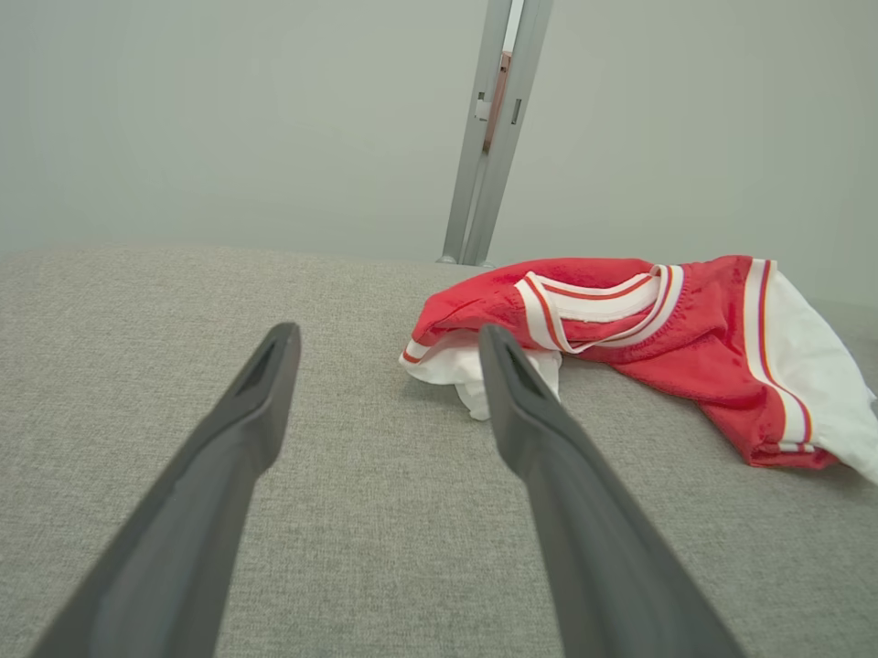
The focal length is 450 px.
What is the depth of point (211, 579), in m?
0.06
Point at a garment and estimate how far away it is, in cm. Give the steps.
Position in the image: (707, 327)
Opposite edges: (425, 303), (864, 382)
Apparent span = sqrt((864 - 425)^2 + (382 - 303)^2) = 446 px
Real span: about 27.5 cm
Depth = focal length * real span / apparent span = 450 * 27.5 / 446 = 27.7 cm
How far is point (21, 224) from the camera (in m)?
0.72
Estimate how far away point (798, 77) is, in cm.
62.5
